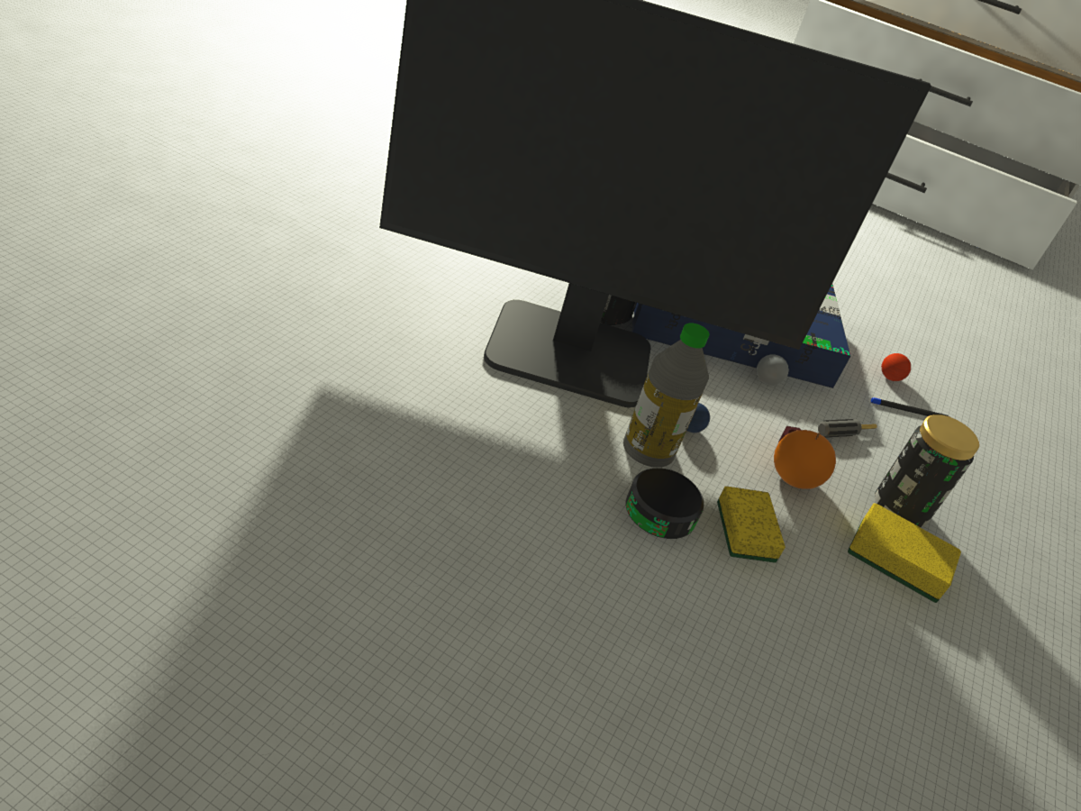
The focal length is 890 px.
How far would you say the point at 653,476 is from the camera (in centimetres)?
102.2

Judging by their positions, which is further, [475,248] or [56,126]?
[56,126]

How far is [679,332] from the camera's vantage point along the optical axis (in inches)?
50.71

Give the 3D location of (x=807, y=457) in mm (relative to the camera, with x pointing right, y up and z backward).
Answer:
(322, -63, -1073)

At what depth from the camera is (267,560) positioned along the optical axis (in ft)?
2.82

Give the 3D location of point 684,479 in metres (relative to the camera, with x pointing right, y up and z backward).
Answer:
(0.166, -0.086, -1.029)

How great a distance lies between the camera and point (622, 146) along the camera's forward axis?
1.04 m

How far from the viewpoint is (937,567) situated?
1.01 m

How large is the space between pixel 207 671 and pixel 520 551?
326 millimetres

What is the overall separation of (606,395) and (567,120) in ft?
1.14

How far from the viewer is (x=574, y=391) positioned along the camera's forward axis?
1163 mm

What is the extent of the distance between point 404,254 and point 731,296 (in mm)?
499

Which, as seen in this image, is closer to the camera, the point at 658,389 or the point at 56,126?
the point at 658,389

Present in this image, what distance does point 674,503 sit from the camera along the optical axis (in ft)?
3.26

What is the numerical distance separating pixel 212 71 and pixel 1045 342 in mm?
1605

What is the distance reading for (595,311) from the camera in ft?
3.90

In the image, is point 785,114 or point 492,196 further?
point 492,196
